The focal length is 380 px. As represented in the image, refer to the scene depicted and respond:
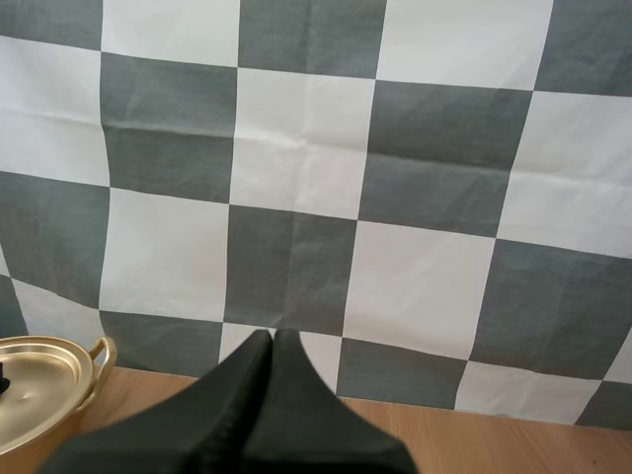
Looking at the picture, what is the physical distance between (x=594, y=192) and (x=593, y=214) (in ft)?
0.080

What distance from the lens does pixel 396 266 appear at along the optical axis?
460 millimetres

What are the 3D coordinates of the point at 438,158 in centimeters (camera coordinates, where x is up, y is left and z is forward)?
(9.1, -13.4, 42.3)

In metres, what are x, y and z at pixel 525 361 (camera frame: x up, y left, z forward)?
(-0.147, -0.253, 0.462)

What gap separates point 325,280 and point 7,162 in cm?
42.6

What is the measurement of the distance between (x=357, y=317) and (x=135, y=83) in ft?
1.266

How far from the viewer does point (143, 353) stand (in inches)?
19.79

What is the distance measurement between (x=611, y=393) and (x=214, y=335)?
1.648 feet

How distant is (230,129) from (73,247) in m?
0.258

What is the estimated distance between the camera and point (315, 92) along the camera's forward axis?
1.401 ft

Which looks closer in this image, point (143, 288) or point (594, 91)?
point (594, 91)

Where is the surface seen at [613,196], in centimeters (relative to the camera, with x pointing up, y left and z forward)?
(4.7, -31.0, 39.7)

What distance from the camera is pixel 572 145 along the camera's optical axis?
1.282 ft

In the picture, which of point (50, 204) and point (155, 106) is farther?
point (50, 204)

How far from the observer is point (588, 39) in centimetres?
36.1

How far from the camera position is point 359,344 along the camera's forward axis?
0.494 m

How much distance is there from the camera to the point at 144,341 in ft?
1.641

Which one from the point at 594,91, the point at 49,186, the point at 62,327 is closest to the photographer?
the point at 594,91

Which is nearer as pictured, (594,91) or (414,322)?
(594,91)

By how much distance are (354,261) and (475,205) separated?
153 millimetres

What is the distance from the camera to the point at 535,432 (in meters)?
0.480

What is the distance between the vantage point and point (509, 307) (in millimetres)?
446

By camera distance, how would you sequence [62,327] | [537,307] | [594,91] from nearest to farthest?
[594,91] < [537,307] < [62,327]
